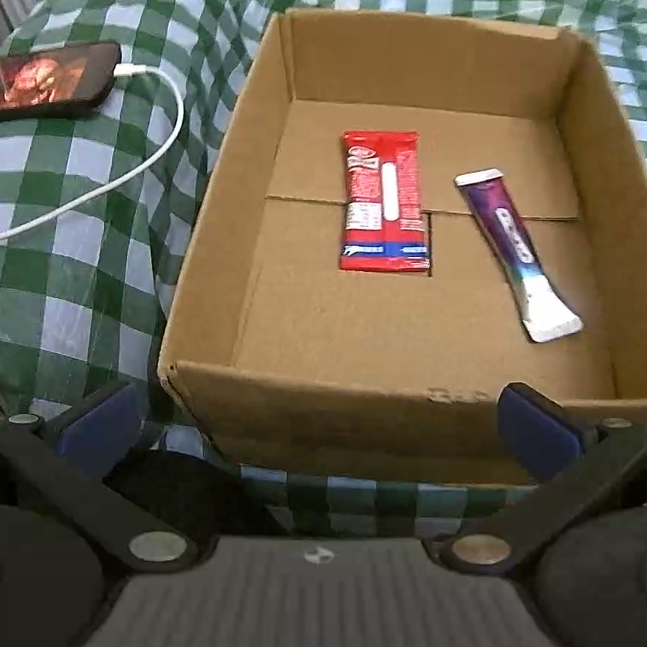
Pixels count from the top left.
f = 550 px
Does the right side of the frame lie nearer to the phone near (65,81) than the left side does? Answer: No.
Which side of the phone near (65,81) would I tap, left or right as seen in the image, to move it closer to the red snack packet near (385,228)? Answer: Left.
